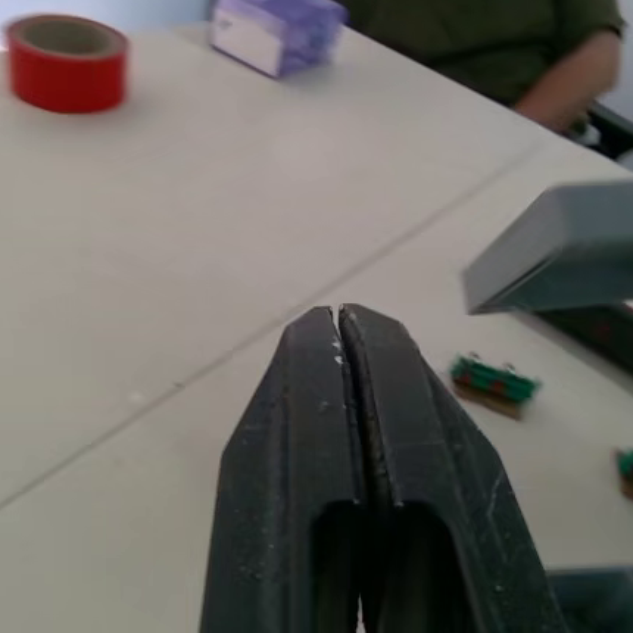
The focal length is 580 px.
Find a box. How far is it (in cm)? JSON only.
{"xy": [281, 33], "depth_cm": 61.4}
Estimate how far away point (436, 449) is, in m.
0.062
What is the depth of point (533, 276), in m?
0.142
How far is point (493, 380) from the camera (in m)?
0.329
